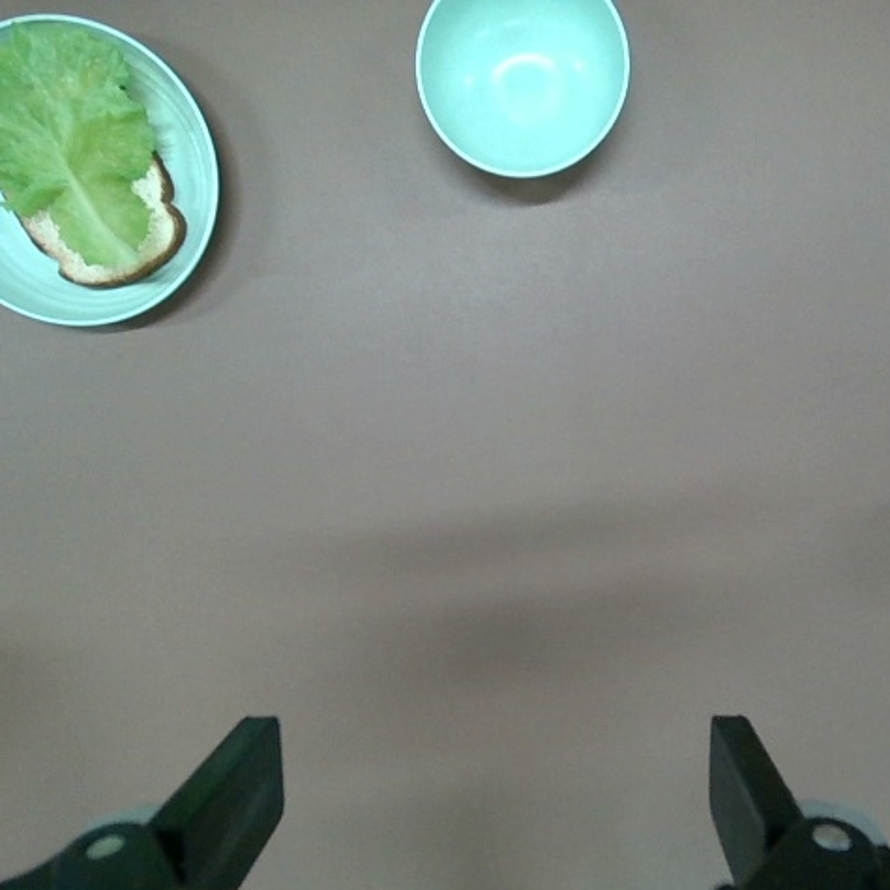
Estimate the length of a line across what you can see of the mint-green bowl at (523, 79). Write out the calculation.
Real span ≈ 13.1 cm
Edge pixels: (418, 89), (626, 89)
Apparent span = 626 - 418 = 208 px
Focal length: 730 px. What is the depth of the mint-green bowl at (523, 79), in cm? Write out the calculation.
Depth = focal length * real span / apparent span = 730 * 13.1 / 208 = 46.0 cm
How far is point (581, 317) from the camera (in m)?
0.52
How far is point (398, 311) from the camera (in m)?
0.52
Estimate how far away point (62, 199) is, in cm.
47.3
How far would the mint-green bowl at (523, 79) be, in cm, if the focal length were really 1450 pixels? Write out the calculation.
Depth = focal length * real span / apparent span = 1450 * 13.1 / 208 = 91.3 cm
